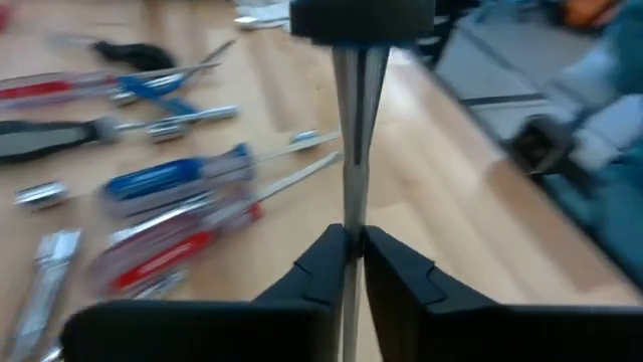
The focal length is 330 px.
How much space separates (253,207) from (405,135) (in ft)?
0.63

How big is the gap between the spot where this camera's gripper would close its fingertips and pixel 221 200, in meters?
0.14

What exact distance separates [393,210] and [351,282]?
0.574 feet

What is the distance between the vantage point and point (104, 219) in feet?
0.73

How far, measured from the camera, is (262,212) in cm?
24.8

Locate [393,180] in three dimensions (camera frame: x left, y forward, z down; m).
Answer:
(-0.062, 0.293, -0.004)

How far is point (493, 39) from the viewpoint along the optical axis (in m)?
2.65

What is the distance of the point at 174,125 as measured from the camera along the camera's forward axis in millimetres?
282

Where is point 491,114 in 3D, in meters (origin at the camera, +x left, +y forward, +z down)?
(-0.958, 1.853, -0.402)

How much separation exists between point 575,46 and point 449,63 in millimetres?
1561

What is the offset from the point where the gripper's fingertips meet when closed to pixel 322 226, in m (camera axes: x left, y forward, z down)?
(0.012, 0.138, 0.013)

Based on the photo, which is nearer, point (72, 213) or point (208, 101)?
point (72, 213)

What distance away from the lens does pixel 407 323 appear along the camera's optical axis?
0.06 metres

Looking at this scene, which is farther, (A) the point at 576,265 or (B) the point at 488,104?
(B) the point at 488,104

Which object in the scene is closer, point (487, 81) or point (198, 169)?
point (198, 169)

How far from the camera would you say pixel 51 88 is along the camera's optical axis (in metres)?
0.28

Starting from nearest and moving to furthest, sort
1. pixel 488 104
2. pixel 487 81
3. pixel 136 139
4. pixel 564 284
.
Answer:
pixel 564 284 < pixel 136 139 < pixel 488 104 < pixel 487 81

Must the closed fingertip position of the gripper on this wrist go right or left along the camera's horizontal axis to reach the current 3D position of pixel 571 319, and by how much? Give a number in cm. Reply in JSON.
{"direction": "right", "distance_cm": 1.6}

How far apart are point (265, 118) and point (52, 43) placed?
0.840 feet

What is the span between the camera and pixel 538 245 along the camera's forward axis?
26.7 centimetres

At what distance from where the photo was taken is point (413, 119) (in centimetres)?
36.3

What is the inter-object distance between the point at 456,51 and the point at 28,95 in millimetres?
2580

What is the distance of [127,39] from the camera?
0.38m

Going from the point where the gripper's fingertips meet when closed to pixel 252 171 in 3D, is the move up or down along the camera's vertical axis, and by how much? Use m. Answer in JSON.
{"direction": "up", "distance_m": 0.029}

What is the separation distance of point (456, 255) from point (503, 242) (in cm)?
4.8

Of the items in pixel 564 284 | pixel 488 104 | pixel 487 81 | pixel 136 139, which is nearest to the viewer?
pixel 564 284

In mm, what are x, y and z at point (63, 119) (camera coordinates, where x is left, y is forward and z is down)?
(227, 280, -57)
